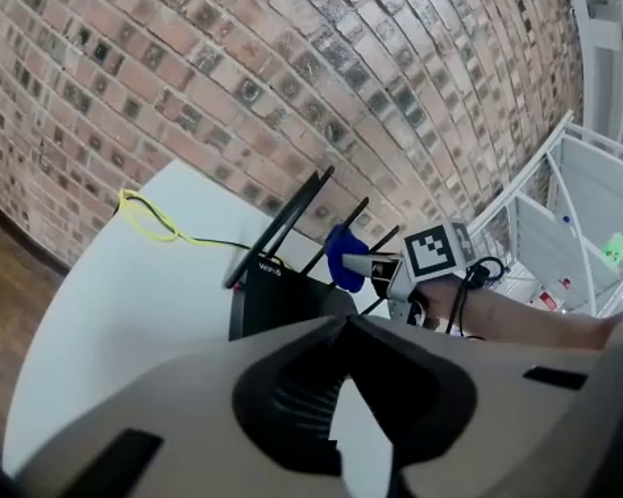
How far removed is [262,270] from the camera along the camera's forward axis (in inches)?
12.70

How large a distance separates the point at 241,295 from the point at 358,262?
0.577ft

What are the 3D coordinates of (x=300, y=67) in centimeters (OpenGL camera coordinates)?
(-3.8, 36.4, -30.7)

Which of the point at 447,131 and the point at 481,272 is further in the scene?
the point at 447,131

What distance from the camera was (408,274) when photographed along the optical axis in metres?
0.228

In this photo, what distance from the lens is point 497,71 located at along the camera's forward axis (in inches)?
11.36

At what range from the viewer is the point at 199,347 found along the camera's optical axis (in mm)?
226

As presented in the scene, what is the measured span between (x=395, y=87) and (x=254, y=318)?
545 millimetres

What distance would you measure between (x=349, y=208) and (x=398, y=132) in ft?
0.848

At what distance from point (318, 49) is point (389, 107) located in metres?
0.216

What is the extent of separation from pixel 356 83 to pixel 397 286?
1.400 feet

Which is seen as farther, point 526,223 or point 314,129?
point 526,223

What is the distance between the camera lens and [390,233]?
0.387 meters

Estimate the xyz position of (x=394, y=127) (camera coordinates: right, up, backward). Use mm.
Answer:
(206, 310, -413)

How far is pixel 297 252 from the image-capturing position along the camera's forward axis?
52.2 centimetres

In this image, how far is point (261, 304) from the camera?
27.8cm

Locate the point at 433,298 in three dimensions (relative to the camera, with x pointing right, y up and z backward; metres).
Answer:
(0.159, -0.072, -0.234)

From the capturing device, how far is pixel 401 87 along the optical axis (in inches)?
13.52

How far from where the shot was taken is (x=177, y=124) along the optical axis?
35.0cm

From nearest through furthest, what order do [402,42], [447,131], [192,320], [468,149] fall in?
[192,320] < [402,42] < [447,131] < [468,149]

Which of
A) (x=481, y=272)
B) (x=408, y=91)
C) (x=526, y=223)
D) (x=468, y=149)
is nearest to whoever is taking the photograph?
(x=481, y=272)

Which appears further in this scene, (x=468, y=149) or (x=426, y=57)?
(x=468, y=149)

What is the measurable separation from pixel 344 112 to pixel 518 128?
747 mm
